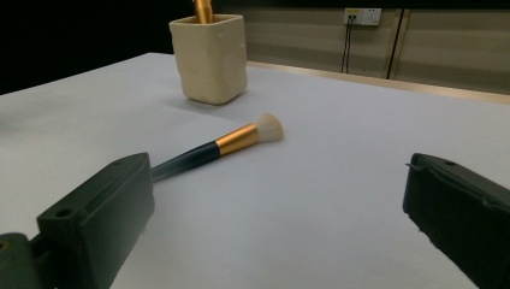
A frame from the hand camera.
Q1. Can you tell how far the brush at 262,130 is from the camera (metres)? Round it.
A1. around 0.28 m

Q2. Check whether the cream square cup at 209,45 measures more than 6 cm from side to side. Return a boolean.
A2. true

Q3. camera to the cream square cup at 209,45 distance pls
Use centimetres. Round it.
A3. around 32 cm

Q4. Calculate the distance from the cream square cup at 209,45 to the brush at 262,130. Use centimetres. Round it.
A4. around 13 cm

